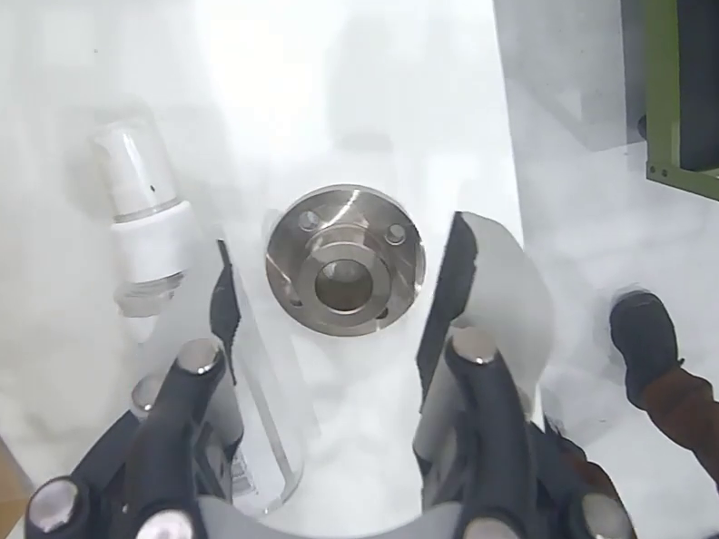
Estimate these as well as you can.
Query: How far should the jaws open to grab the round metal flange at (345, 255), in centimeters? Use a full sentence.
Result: The physical width of the round metal flange at (345, 255) comes out to 5.4 cm.
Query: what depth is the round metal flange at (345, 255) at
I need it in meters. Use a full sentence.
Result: The round metal flange at (345, 255) appears at a camera distance of 0.140 m.
